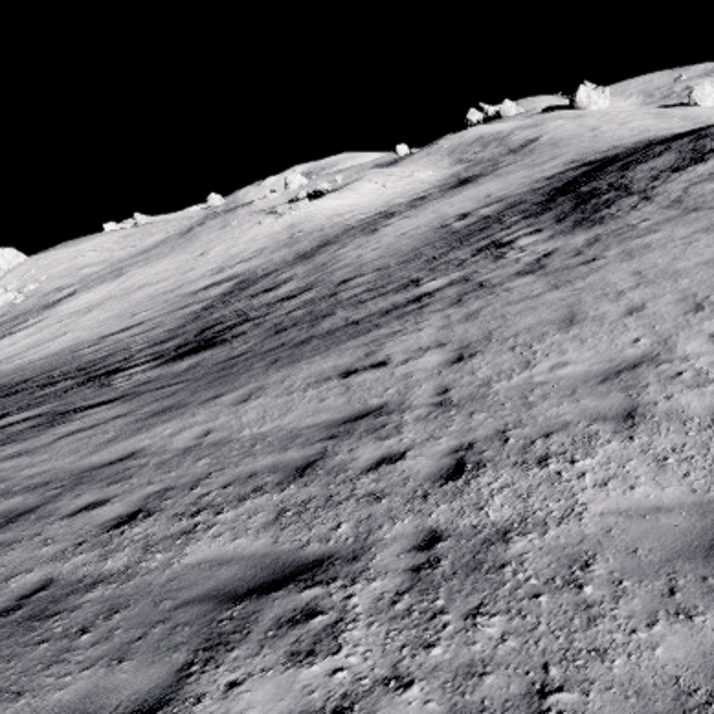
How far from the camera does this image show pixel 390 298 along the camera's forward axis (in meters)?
17.1

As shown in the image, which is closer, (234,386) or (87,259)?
(234,386)

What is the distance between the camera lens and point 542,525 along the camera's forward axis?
16.9ft

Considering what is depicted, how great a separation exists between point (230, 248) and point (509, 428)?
35407 mm

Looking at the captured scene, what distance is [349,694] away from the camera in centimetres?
366

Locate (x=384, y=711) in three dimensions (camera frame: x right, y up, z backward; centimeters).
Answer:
(17, -218, -347)

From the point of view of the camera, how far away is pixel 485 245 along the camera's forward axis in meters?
19.5

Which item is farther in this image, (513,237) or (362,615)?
(513,237)

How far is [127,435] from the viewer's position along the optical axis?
11300 millimetres

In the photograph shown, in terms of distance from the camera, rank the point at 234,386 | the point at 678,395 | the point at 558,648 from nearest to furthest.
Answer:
the point at 558,648
the point at 678,395
the point at 234,386

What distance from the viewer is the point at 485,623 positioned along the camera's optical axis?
4.03 meters

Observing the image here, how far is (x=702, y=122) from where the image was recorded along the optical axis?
1692 inches

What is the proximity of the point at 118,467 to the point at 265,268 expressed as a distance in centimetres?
2336

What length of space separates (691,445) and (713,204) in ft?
38.9

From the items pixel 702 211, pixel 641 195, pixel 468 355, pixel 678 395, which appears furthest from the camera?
pixel 641 195

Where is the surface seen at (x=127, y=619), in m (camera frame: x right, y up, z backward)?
(-1.96, -2.28, -5.17)

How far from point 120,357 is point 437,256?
1182 cm

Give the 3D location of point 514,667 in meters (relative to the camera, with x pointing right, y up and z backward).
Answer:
(1.02, -1.99, -3.55)

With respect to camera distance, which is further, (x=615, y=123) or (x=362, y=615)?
(x=615, y=123)

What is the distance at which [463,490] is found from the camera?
607cm

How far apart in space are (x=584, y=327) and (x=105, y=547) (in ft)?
26.3

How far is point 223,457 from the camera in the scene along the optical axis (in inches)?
348

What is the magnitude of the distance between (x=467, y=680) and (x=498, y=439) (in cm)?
379
